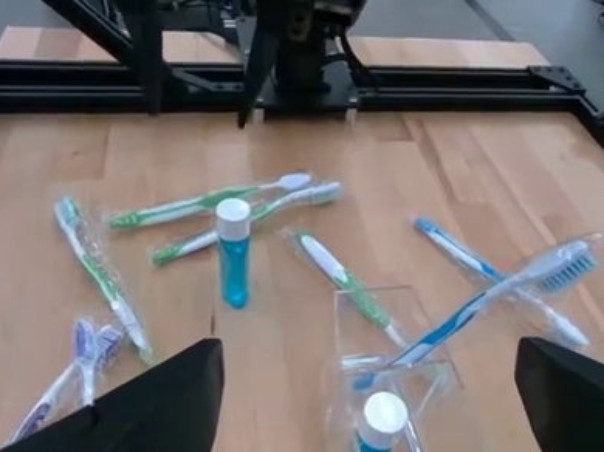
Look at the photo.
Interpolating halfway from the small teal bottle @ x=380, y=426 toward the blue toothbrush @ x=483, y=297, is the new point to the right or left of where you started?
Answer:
right
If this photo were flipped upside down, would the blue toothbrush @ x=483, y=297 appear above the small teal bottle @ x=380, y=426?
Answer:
no
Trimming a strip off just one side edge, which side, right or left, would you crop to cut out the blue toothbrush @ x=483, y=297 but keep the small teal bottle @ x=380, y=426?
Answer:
right
